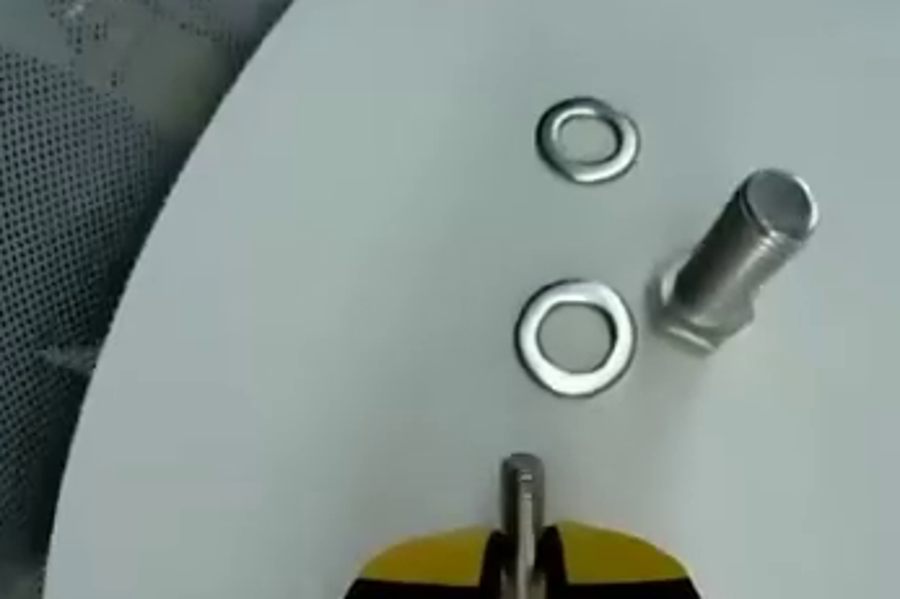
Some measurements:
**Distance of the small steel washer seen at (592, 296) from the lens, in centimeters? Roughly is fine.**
The small steel washer seen at (592, 296) sits about 17 cm away.

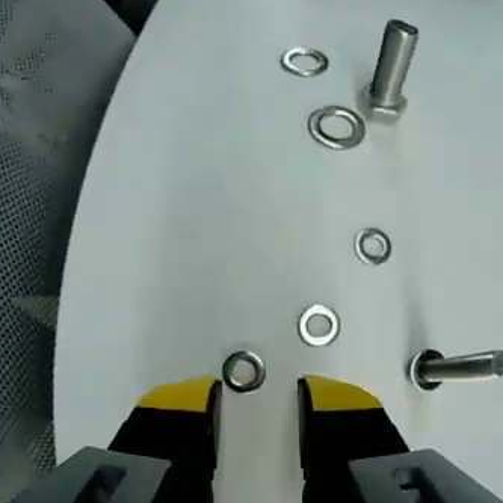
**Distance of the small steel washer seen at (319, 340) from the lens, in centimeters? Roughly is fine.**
The small steel washer seen at (319, 340) sits about 14 cm away.

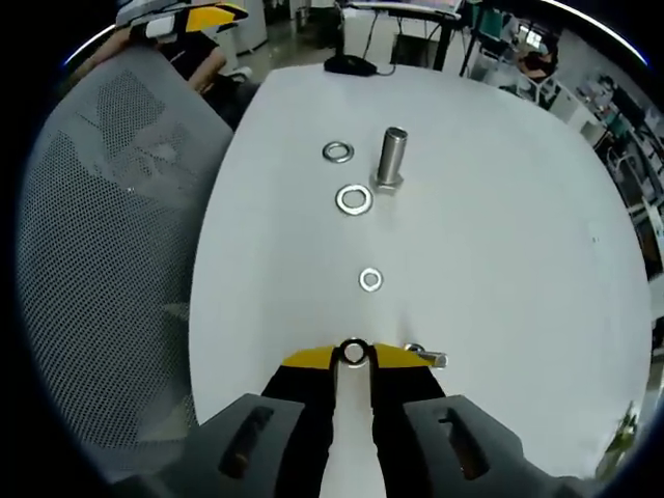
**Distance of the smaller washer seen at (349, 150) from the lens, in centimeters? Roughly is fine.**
The smaller washer seen at (349, 150) sits about 24 cm away.

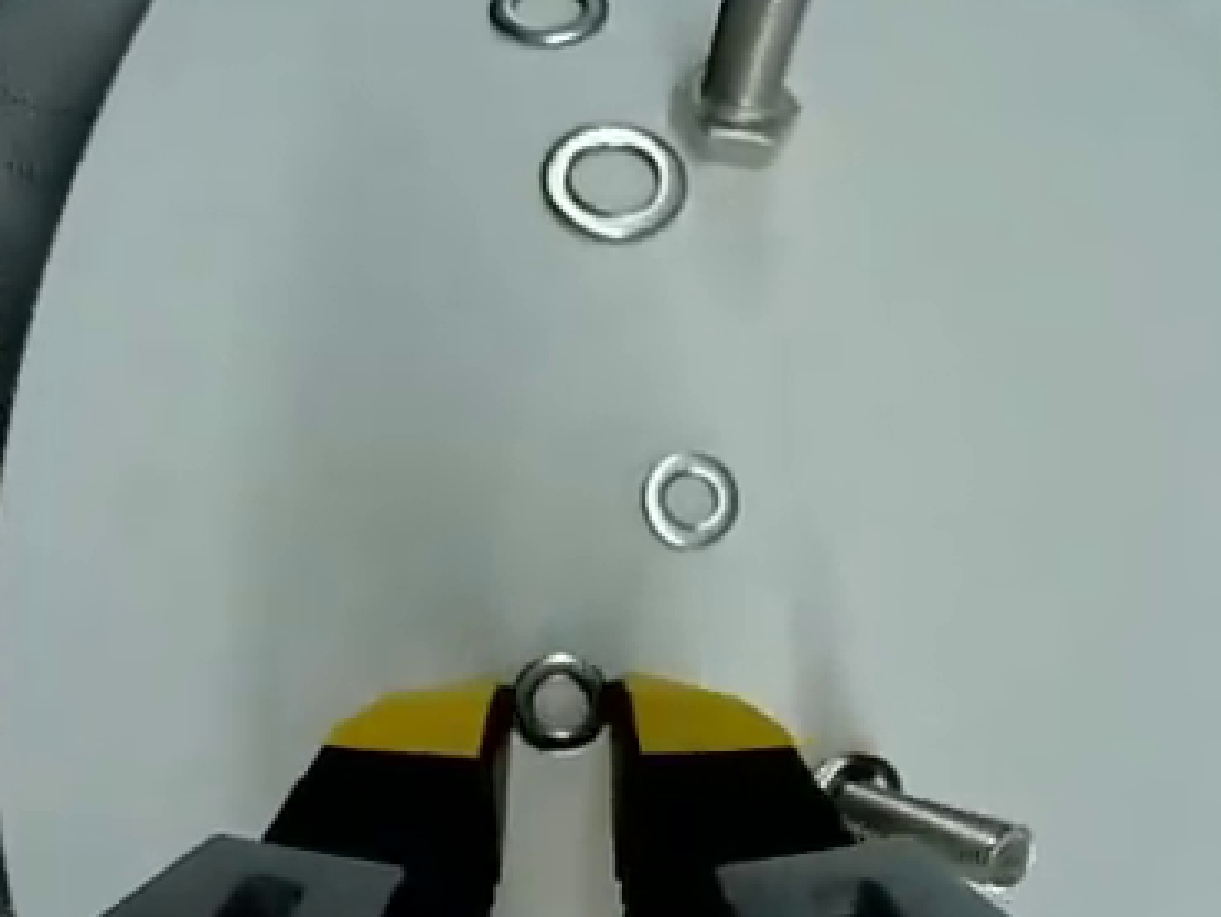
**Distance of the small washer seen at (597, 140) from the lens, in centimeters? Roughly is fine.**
The small washer seen at (597, 140) sits about 17 cm away.

